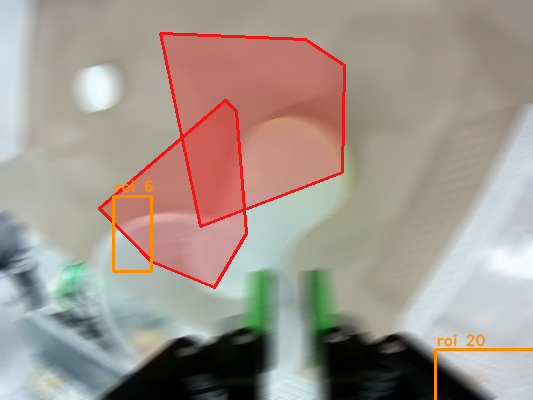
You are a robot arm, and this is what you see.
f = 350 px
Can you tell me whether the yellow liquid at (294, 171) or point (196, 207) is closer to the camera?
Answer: the yellow liquid at (294, 171)
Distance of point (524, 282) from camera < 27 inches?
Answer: yes
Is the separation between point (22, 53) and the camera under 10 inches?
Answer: no
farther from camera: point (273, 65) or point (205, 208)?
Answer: point (205, 208)
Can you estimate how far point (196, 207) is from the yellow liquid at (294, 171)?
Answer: around 5.5 inches
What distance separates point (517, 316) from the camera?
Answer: around 12.5 inches
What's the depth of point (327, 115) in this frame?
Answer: around 12.0 inches
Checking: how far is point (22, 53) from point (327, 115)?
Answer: around 16.5 inches
